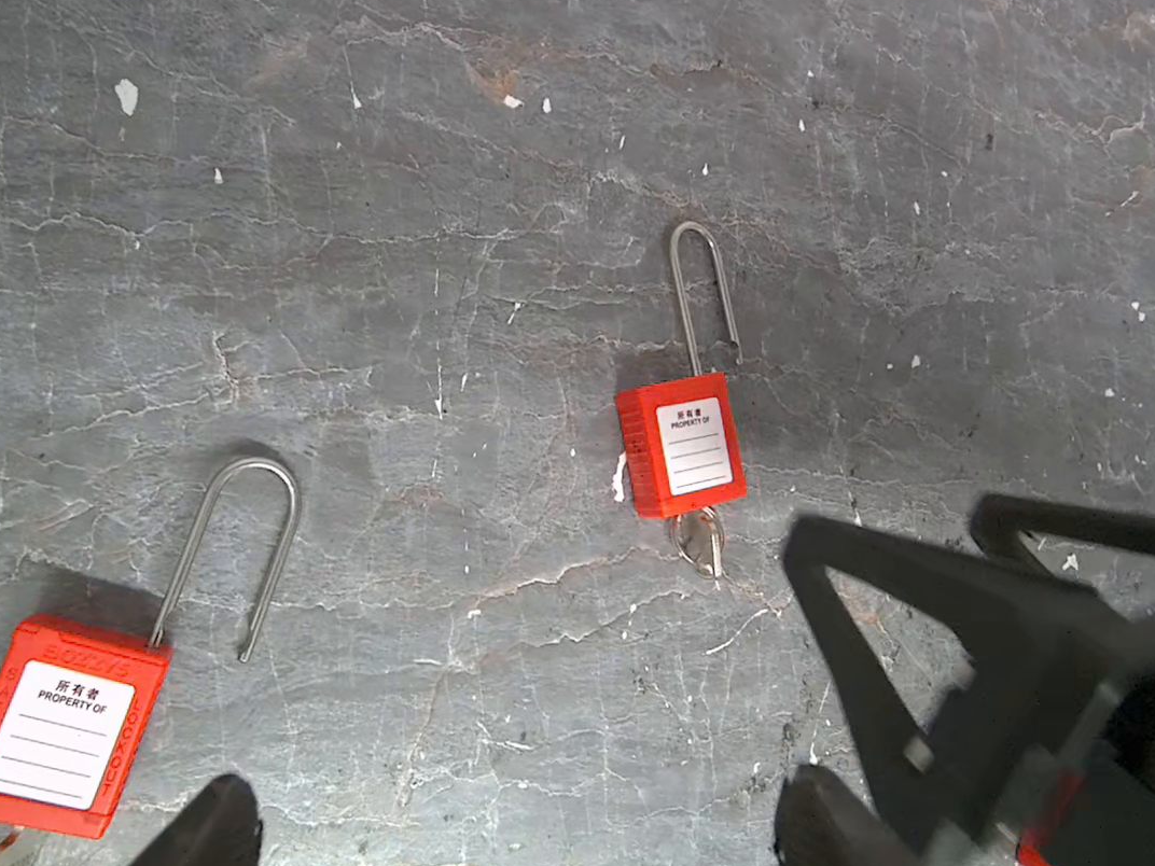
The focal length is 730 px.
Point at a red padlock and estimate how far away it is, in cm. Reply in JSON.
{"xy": [677, 424], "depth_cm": 26.4}
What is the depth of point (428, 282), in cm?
25.7
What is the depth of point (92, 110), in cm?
22.4
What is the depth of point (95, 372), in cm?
21.8
